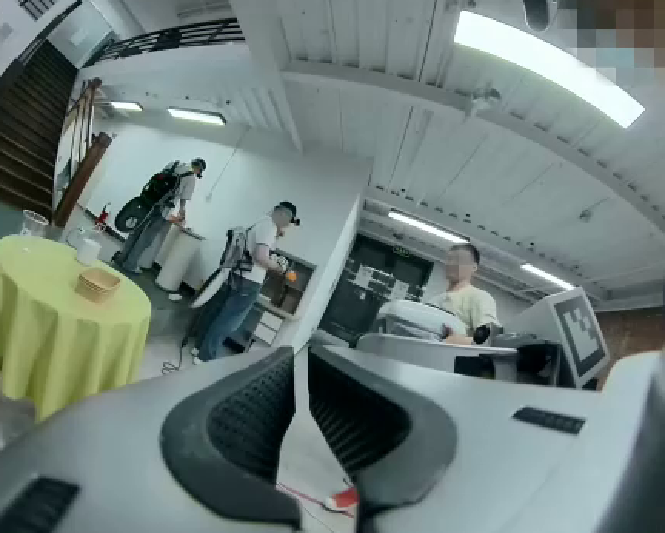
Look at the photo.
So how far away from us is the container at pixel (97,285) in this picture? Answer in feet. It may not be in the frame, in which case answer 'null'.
1.5 feet

